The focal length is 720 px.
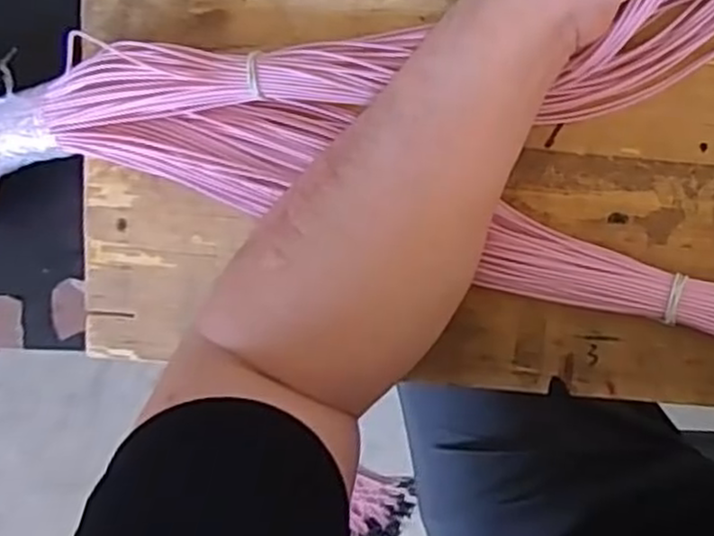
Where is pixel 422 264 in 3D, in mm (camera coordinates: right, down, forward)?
(32, -2, 345)

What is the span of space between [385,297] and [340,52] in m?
0.141

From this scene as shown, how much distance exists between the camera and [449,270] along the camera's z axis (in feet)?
1.182

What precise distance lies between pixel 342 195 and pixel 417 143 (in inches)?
1.83

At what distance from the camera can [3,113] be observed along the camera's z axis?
47.5 centimetres

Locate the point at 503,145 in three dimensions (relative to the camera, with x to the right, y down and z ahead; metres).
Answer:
(0.069, -0.057, 0.332)

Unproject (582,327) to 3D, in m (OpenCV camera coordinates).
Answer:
(0.126, 0.034, 0.396)

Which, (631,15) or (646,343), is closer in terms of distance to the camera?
(631,15)

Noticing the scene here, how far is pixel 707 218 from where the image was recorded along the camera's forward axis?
1.175ft

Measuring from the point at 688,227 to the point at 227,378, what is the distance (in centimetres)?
24.0

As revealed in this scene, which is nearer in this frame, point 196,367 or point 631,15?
point 631,15

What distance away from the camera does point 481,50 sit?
0.290m

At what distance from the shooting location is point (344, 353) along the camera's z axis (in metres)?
0.361

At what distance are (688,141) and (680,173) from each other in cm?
1.8

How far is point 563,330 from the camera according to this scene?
401 millimetres

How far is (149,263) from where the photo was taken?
48.5 centimetres

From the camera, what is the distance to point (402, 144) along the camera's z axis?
0.319 m

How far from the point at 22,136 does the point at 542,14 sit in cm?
32.2

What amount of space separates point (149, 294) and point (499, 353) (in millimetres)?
216

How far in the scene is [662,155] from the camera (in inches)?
14.10
